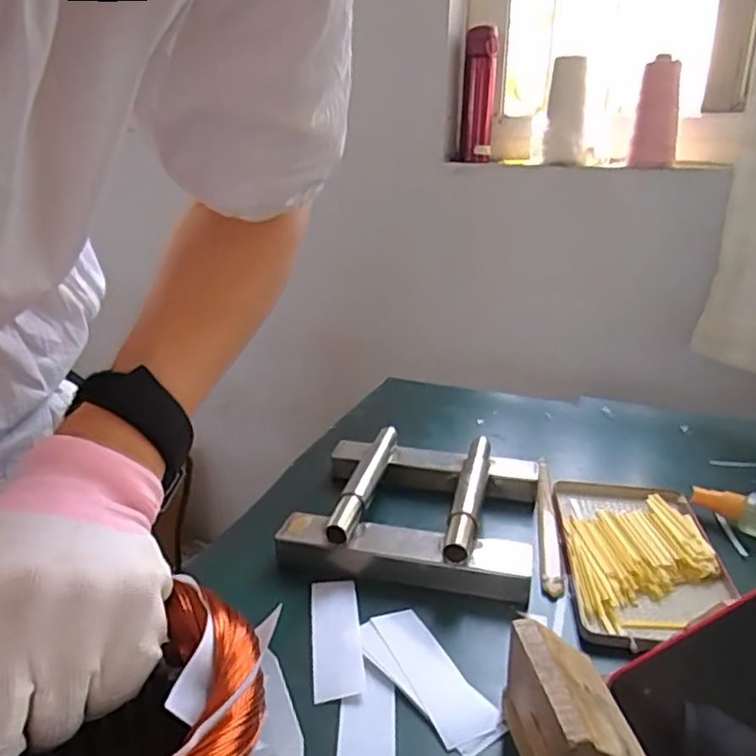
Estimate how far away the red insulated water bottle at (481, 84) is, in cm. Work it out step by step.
Endpoints: (483, 24), (474, 162)
Actual size ≈ 24.0 cm
Apparent size = √((483 − 474)² + (162 − 24)²) = 138 px
Focal length ≈ 640 px
Distance = focal length × actual size ÷ apparent size = 640 × 24.0 ÷ 138 = 111.3 cm
